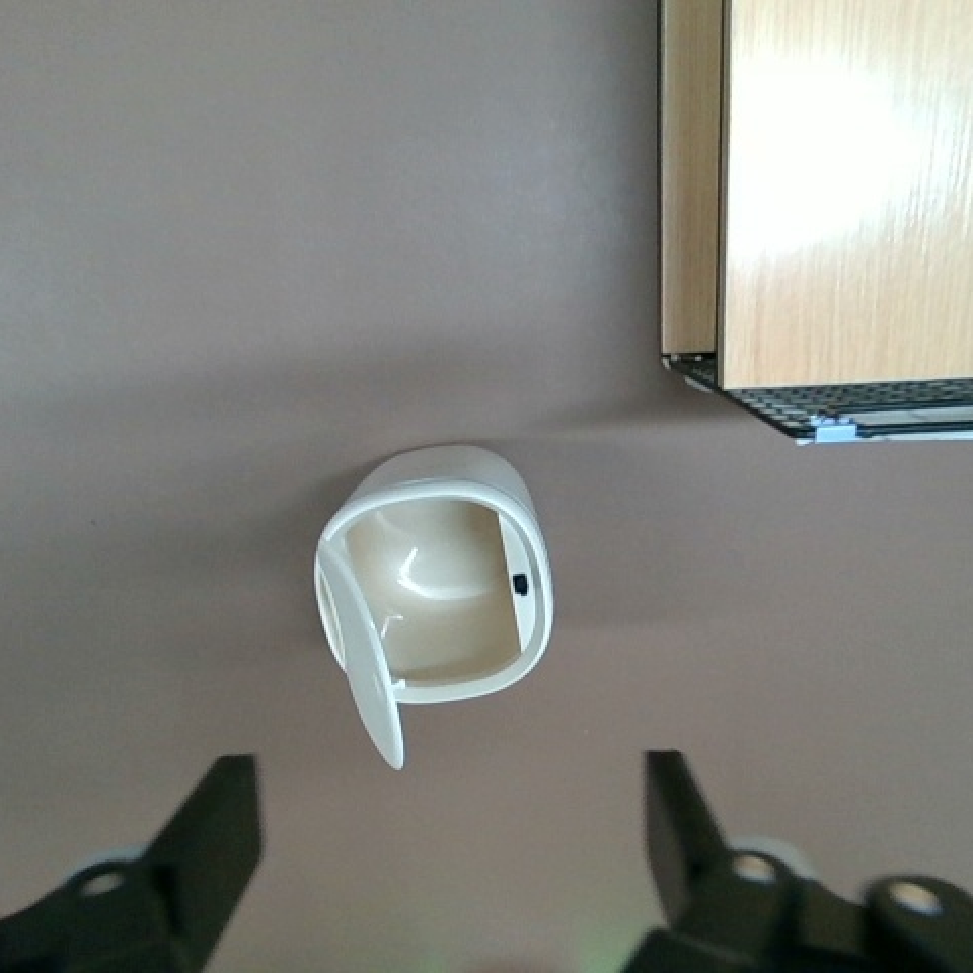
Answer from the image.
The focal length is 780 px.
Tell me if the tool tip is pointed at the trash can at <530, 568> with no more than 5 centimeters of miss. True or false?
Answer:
true
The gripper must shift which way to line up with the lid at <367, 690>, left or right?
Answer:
left
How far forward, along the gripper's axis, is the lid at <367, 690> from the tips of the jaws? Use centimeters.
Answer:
26.5 centimeters
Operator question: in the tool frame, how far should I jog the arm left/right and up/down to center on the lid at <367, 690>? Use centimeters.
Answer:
left: 6.9 centimeters, down: 9.3 centimeters
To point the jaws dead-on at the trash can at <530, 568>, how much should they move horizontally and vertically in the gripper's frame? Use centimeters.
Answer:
right: 2.1 centimeters, down: 3.1 centimeters
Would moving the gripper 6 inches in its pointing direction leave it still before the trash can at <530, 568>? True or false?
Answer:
true
